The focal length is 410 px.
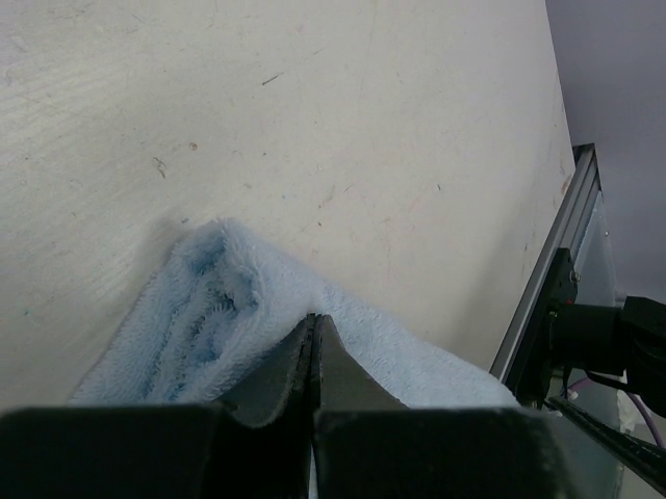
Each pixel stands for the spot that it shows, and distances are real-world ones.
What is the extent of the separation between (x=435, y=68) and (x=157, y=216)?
0.692 feet

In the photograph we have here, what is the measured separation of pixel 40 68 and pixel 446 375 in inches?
6.94

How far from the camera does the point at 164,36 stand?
138 mm

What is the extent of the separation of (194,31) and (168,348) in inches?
4.45

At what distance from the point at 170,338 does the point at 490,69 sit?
0.320m

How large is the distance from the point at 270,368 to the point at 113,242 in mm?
71

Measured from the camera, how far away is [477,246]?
0.314 m

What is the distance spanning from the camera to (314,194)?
0.623ft

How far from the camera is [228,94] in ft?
0.514

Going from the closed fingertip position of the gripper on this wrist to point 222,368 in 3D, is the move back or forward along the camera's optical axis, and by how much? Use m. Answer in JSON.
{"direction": "back", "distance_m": 0.030}

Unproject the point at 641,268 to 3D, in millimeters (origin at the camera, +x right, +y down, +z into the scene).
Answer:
(478, 25, 636)

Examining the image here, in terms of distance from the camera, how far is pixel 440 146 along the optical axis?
272 millimetres

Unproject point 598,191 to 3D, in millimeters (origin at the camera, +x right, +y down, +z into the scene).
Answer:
(373, -88, 579)

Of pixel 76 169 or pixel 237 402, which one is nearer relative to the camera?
pixel 237 402

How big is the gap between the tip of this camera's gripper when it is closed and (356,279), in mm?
67

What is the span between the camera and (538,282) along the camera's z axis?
0.405 metres

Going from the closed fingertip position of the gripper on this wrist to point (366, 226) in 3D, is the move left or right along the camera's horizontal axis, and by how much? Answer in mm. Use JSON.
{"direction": "right", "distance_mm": 23}

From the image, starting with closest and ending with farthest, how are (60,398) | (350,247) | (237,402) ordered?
(237,402), (60,398), (350,247)

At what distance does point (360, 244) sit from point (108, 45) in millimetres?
136

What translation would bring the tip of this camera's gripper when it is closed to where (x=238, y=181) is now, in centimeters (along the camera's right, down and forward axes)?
(-3.2, -5.3, 1.2)

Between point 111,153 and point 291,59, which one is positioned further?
point 291,59

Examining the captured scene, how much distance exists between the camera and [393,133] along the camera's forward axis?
0.234 m

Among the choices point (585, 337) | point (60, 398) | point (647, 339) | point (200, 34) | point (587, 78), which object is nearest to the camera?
point (60, 398)

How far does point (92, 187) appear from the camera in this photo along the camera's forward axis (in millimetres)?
123

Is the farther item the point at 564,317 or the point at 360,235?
the point at 564,317

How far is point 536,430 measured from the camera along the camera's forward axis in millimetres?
32

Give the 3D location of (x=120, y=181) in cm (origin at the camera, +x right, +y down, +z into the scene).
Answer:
(-7.0, -2.3, 12.9)
